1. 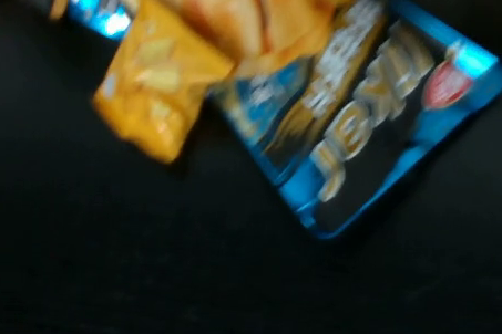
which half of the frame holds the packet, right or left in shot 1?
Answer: left
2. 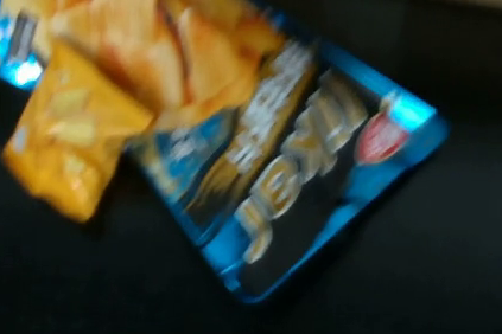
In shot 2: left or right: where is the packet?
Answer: left
